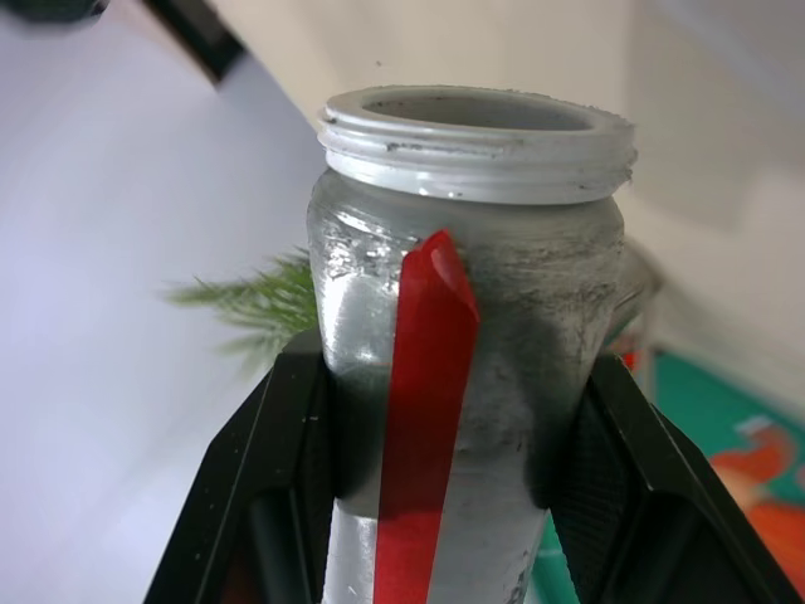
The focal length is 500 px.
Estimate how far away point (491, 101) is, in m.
0.08
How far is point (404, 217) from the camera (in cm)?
6.1
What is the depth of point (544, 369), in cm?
6.5
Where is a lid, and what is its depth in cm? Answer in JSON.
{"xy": [437, 141], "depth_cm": 5.7}
